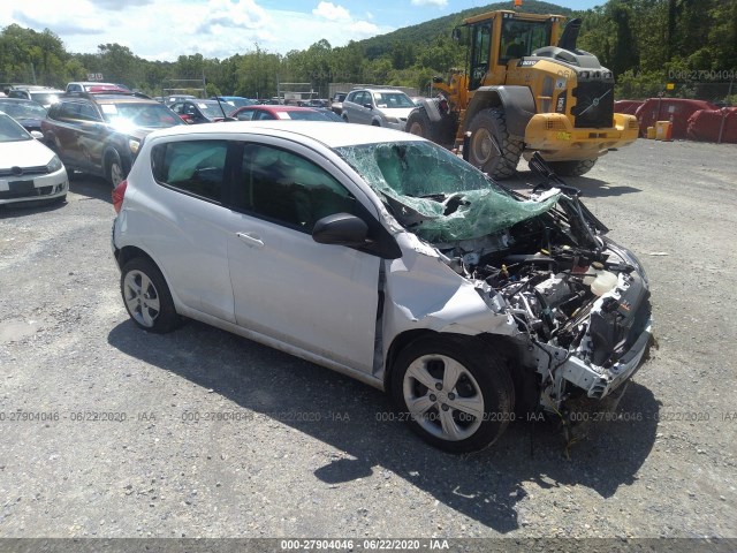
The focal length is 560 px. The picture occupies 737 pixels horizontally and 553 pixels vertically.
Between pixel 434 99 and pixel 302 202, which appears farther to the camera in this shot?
pixel 434 99

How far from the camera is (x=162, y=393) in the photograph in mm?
3793

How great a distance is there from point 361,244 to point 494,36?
9.53m

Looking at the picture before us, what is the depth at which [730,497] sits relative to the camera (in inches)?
112

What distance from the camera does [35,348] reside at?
4.45 meters

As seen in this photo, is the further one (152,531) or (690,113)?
(690,113)

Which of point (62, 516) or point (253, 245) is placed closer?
point (62, 516)

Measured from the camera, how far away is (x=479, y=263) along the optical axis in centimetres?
353

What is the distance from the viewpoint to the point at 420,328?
306 cm

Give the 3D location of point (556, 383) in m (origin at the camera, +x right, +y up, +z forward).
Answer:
(0.98, -0.55, 2.91)

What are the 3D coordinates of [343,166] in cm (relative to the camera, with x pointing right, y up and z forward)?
(-15, 66, 338)

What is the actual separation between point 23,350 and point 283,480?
2.74 m

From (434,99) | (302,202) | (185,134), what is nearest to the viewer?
(302,202)

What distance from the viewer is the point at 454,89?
12914 millimetres

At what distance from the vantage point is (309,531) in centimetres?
264

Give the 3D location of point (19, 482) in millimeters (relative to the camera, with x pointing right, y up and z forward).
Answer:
(-1860, -1094, 2975)

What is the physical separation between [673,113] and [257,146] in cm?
2090

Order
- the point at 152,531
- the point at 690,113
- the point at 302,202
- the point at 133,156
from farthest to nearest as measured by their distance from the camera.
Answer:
the point at 690,113
the point at 133,156
the point at 302,202
the point at 152,531

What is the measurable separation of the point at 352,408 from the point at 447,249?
46.6 inches

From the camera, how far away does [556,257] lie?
3748mm

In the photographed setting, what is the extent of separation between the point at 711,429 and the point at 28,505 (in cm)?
386

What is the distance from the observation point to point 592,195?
10023mm

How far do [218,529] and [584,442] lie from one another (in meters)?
2.08
